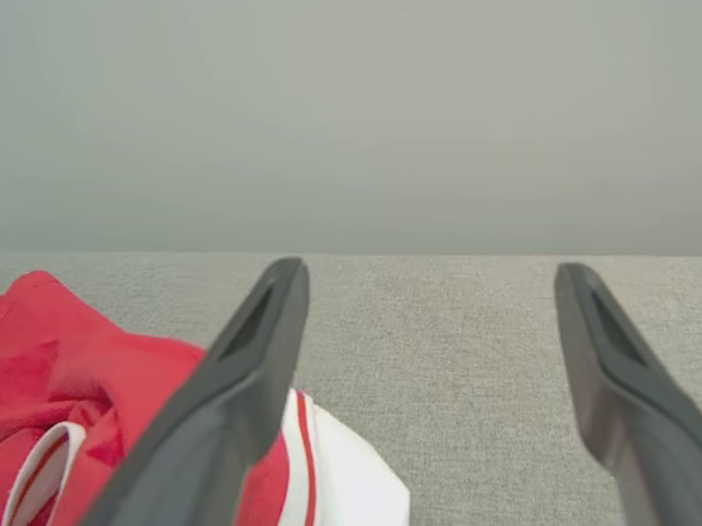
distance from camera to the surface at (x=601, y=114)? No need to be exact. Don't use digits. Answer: fifty-six centimetres
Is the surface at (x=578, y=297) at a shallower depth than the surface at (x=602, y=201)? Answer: yep
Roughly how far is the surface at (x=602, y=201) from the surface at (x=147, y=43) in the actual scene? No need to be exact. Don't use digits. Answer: forty-nine centimetres
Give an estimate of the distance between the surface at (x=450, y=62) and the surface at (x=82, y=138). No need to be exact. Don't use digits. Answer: forty-three centimetres
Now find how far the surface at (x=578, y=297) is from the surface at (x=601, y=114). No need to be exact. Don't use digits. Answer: fifty-three centimetres
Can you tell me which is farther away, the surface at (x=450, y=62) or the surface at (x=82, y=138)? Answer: the surface at (x=82, y=138)
